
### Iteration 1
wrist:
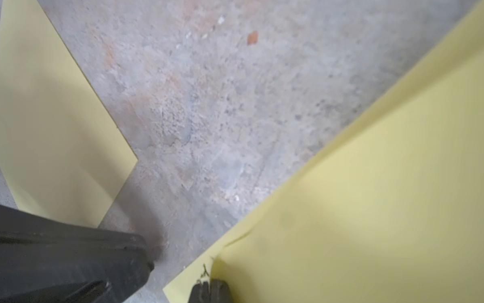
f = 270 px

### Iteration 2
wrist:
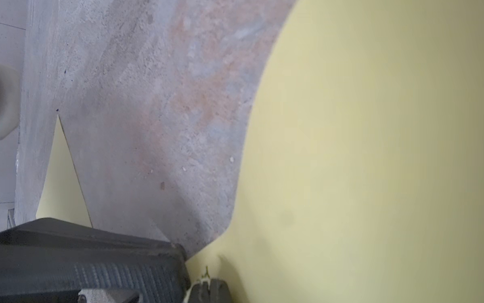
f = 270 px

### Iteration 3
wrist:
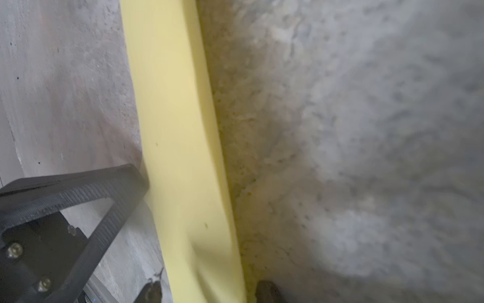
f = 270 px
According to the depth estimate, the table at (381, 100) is 0.060 m from the camera.
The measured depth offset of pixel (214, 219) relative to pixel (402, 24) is 0.044 m.
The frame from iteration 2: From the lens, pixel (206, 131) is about 0.106 m away.
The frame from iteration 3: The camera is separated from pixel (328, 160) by 0.072 m.
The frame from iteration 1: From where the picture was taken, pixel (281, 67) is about 0.075 m away.
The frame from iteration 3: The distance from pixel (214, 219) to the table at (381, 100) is 0.064 m.
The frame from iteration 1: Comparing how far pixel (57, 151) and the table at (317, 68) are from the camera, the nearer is the table at (317, 68).
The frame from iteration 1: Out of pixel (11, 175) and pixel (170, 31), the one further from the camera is pixel (11, 175).
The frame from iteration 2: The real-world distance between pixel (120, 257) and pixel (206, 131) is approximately 0.054 m.
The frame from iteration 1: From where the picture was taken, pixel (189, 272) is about 0.110 m away.
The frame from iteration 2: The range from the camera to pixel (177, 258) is 0.107 m.
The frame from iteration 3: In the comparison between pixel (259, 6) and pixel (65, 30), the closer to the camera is pixel (259, 6).
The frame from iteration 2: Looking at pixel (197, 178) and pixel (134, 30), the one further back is pixel (134, 30).
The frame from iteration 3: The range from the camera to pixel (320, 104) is 0.069 m.
